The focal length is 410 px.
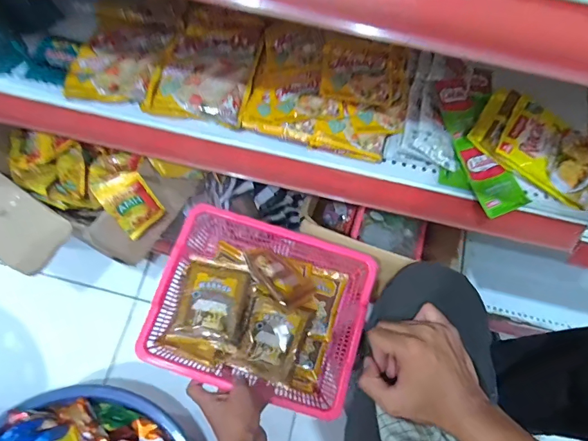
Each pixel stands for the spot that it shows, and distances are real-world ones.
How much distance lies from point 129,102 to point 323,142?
25.1cm

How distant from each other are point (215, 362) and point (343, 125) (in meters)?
0.377

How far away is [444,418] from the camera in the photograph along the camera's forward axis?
0.365 metres

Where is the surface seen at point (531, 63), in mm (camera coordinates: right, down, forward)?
(154, -102, 267)

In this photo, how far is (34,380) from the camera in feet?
2.823

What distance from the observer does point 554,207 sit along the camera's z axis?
0.498m

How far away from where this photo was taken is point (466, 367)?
0.399m

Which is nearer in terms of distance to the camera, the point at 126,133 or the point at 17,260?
the point at 126,133

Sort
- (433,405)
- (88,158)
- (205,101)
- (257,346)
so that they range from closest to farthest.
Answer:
1. (433,405)
2. (205,101)
3. (257,346)
4. (88,158)

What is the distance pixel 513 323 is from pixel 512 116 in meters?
0.489

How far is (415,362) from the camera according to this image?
1.241 feet

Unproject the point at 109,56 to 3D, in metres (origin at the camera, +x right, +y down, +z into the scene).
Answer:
(-0.239, -0.213, 0.534)

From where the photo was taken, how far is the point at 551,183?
489 millimetres

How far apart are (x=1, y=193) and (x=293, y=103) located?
0.479 metres

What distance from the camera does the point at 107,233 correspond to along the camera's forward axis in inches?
25.26

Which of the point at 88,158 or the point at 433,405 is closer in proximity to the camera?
the point at 433,405

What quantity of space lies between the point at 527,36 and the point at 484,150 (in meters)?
0.256

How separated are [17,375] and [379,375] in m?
0.810

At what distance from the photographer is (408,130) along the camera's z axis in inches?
19.27

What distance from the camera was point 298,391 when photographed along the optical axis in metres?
0.591

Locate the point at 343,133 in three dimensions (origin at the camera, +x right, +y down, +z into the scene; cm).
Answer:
(5.8, -10.2, 48.1)

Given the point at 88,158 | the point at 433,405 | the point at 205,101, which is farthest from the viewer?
the point at 88,158

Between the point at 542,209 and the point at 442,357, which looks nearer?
the point at 442,357
